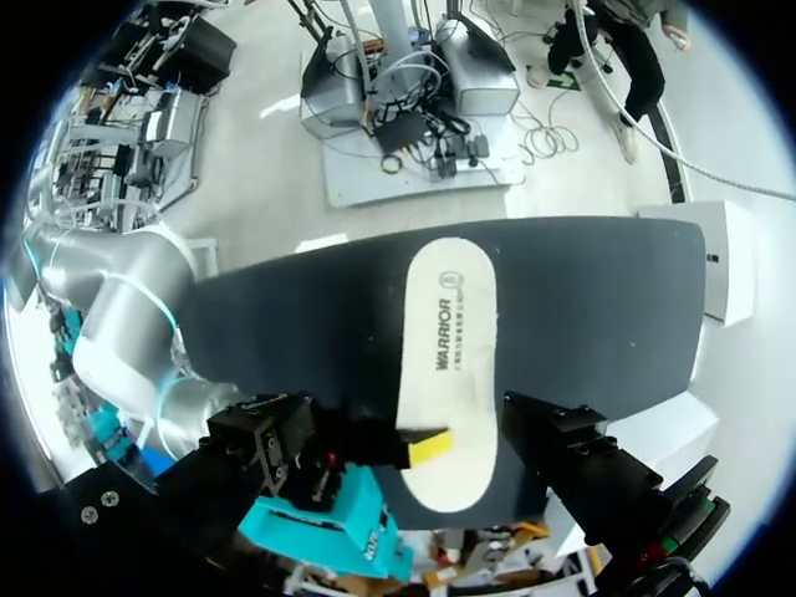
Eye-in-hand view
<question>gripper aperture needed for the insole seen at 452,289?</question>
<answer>approximately 6.7 centimeters</answer>
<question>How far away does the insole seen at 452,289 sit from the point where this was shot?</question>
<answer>approximately 18.4 centimeters</answer>
